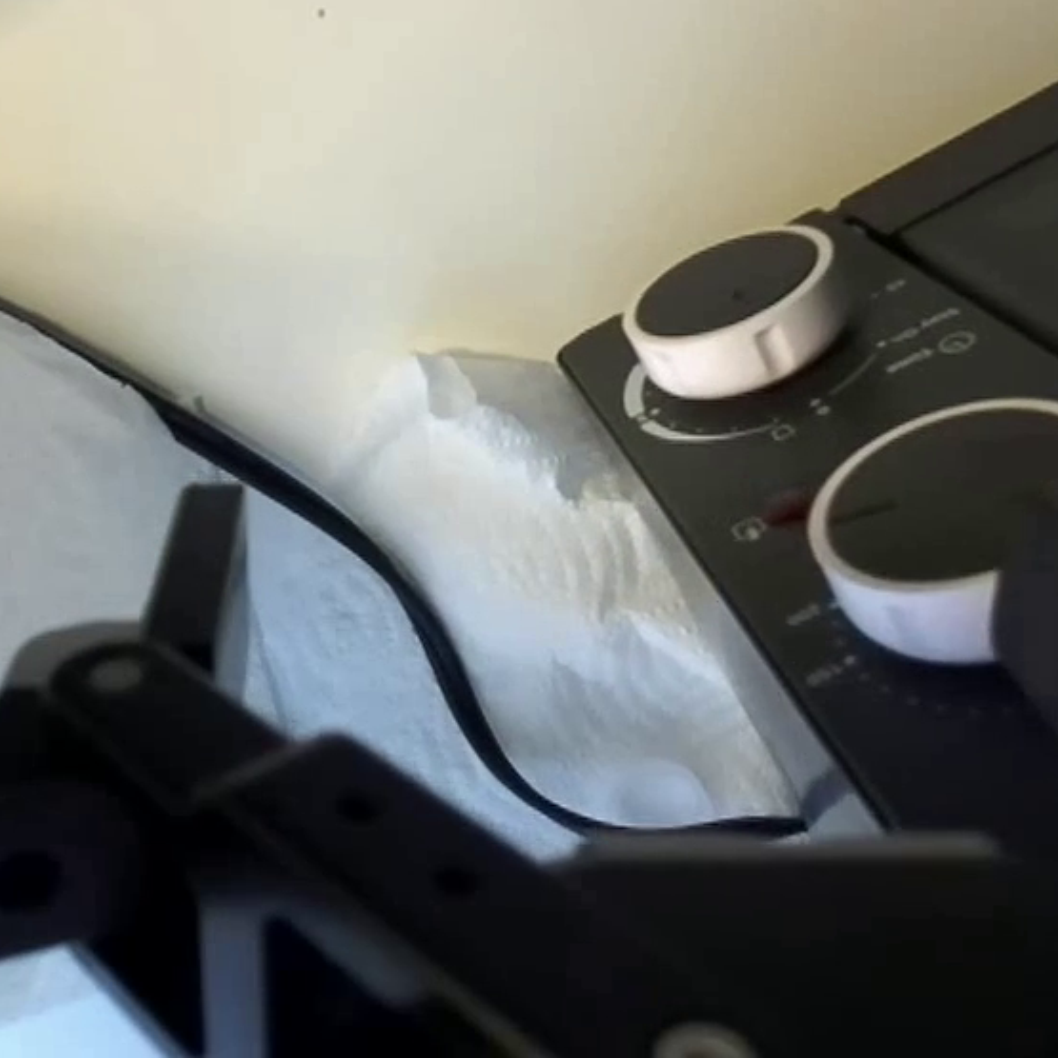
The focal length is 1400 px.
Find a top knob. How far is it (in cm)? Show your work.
Pixel: (738, 317)
Opposite edges: (639, 356), (839, 276)
Size in pixels = √((839 - 639)² + (356 - 276)²) = 215 px
True size ≈ 3.9 cm
Depth = focal length · true size / size in pixels = 1400 · 3.9 / 215 = 25.4 cm
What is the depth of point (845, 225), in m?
0.302
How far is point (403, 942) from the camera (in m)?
0.080
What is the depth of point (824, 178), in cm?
32.9
